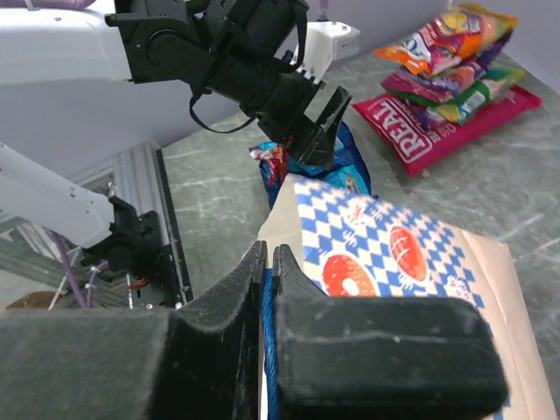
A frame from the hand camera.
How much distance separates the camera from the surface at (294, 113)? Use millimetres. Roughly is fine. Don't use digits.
Four hundred millimetres.
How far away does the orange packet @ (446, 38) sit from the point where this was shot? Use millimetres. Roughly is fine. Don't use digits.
Five hundred two millimetres.
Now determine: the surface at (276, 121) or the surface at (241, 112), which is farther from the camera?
The surface at (241, 112).
